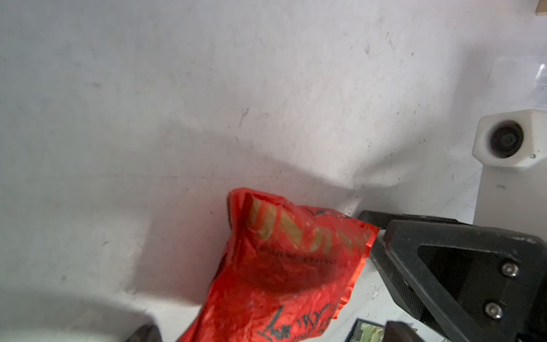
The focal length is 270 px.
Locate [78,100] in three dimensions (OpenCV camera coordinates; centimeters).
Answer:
(-4.5, -1.5, 6.1)

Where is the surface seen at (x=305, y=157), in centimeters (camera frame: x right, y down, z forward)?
(1.3, -0.5, 11.5)

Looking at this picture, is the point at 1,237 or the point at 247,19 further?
the point at 247,19

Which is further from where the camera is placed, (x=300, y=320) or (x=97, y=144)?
(x=300, y=320)

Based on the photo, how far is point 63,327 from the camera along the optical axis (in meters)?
0.073

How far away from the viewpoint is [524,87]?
0.333 metres

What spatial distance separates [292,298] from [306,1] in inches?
3.81

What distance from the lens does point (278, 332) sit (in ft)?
0.323

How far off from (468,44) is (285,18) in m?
0.160

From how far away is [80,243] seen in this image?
0.070 m

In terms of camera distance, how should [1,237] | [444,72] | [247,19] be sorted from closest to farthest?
[1,237] < [247,19] < [444,72]

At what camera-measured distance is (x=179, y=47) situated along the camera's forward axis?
72 millimetres

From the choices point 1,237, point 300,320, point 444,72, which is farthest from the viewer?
point 444,72

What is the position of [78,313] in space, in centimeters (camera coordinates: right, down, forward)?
(-5.6, 3.9, 7.4)

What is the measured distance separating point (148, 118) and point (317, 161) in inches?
2.87

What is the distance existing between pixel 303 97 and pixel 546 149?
13.2 cm

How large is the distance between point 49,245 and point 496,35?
0.969 feet

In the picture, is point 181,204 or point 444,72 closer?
point 181,204

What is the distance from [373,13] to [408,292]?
13.6 centimetres

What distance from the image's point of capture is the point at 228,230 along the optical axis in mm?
101

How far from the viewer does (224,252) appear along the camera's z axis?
10.2 centimetres

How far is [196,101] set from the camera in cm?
7.8

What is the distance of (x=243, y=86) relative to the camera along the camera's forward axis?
87mm
